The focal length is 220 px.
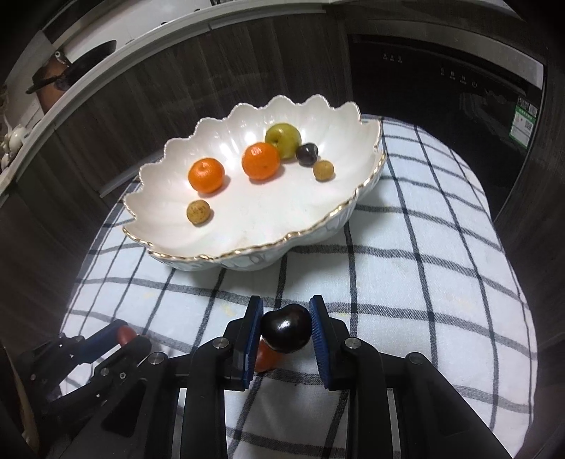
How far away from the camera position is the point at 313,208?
206mm

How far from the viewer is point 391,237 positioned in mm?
177

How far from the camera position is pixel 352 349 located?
73 millimetres

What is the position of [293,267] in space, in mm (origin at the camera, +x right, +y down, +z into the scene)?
(6, 20, 182)

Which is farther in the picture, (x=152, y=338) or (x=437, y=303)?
(x=152, y=338)

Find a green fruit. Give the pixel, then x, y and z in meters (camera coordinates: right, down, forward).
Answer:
[283, 139], at (-0.003, -0.123, 0.239)

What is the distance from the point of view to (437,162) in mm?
222

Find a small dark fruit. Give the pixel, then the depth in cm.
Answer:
(306, 154), 24.0 cm

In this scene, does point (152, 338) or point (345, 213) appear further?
point (152, 338)

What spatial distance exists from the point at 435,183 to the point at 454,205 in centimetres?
3.9

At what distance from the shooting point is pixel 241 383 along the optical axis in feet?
0.209

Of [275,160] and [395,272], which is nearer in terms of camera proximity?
[395,272]

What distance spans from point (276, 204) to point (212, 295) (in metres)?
0.110

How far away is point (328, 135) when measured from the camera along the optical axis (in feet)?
0.817

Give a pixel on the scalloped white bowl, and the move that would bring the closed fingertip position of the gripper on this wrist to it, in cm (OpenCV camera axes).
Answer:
(247,254), offset (-2.2, -3.0, -1.2)

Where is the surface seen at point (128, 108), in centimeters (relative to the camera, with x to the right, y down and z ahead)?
(-46.6, -39.9, 42.4)

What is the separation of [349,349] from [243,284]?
12.4cm

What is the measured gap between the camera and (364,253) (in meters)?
0.174

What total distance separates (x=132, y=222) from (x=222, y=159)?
169mm

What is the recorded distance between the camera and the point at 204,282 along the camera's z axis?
190mm
